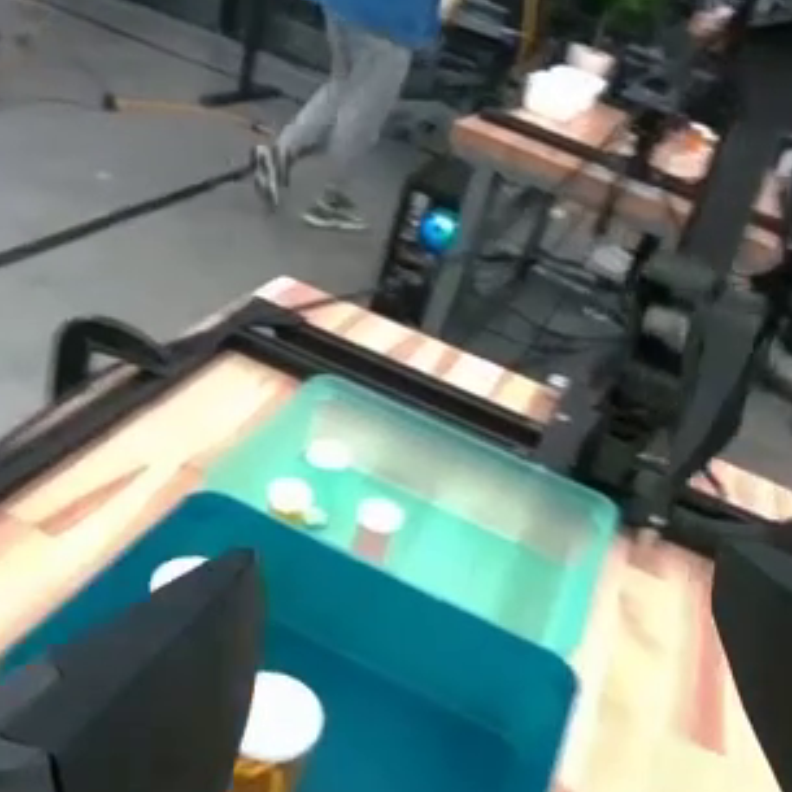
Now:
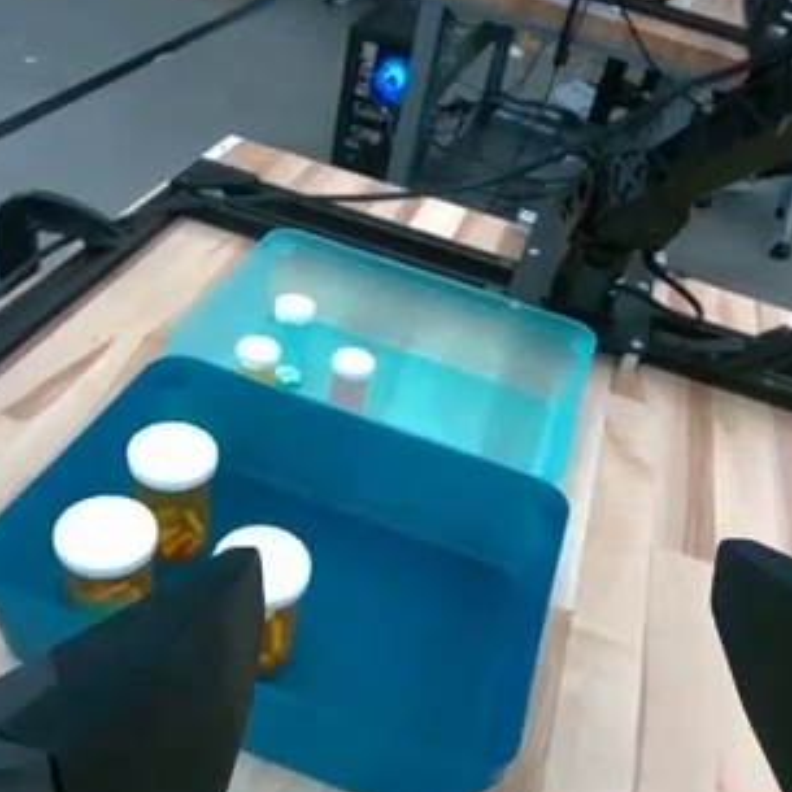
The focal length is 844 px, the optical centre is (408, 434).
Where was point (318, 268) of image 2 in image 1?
[355, 416]
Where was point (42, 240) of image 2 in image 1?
[98, 361]
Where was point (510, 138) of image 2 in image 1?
[546, 294]
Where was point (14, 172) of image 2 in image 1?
[74, 278]
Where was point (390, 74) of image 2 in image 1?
[437, 223]
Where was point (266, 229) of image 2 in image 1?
[309, 372]
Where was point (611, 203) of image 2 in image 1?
[641, 380]
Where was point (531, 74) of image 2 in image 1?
[571, 234]
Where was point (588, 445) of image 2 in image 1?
[602, 619]
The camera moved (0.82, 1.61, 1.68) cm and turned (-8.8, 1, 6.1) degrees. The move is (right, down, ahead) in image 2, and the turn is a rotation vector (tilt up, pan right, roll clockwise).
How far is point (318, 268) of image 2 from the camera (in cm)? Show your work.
Same point in image 1: (355, 416)
Lens distortion: small
With the camera's turn undone = (355, 416) rotated by (8.8, -1, -6.1) degrees = (331, 292)
Disparity in y = 292 - 268 = 24 px
Pixels from centre = 292 - 434 = -142 px
Depth = (focal length · move down - pixels from centre · move ahead) / disparity = (844 · 1.61 - (-142) · 1.68) / 24 = (1358.84 - (-238.56)) / 24 = 1597.4 / 24 = 66.6 cm
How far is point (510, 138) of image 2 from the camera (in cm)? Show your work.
Same point in image 1: (546, 294)
Lens distortion: small
With the camera's turn undone = (546, 294) rotated by (8.8, -1, -6.1) degrees = (513, 143)
Disparity in y = 143 - 138 = 5 px, too small to triangulate
Depth by eye ≈ 319.5 cm
